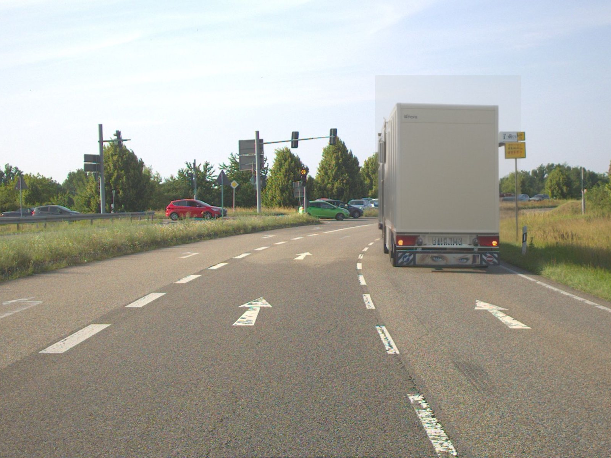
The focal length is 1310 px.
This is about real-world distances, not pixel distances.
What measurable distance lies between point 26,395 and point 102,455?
2.72 m

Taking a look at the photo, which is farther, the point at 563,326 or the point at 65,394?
the point at 563,326

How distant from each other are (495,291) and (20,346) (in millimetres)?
11428

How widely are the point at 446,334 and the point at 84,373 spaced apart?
17.6ft

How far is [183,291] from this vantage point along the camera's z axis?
75.4 ft

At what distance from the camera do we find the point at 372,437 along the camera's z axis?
873 cm

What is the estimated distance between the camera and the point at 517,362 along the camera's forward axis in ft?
42.8

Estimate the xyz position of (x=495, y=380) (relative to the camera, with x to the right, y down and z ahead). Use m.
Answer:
(1.68, 1.33, 11.58)

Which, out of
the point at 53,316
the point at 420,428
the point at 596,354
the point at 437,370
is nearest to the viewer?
the point at 420,428

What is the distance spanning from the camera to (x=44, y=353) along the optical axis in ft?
44.3

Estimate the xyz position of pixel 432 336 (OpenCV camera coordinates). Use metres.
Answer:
(1.48, 1.25, 15.22)

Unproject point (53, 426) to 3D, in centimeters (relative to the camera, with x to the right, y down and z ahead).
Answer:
(-173, 135, 900)

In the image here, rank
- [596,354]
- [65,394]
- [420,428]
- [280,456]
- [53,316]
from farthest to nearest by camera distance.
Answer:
[53,316], [596,354], [65,394], [420,428], [280,456]

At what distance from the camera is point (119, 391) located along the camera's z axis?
10709 mm

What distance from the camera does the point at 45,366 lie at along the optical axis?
485 inches

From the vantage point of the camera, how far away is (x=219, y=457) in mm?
7948

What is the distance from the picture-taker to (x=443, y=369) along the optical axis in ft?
40.1

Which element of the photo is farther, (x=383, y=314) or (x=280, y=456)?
(x=383, y=314)

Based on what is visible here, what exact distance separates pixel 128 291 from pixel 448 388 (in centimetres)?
1278

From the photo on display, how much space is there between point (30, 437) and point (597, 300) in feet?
47.3

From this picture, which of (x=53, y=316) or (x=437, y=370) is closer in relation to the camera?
(x=437, y=370)

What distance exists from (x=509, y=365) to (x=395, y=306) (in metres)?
7.06

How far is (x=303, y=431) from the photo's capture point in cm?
869
